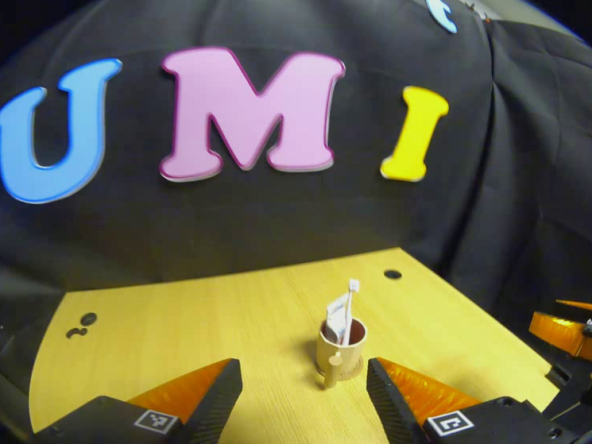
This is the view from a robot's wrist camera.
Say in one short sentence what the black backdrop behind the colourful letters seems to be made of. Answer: It seems to be made of fabric.
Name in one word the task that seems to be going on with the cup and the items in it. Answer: Organizing
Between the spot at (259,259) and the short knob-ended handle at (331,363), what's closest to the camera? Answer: The short knob-ended handle at (331,363).
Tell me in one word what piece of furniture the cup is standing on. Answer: Table
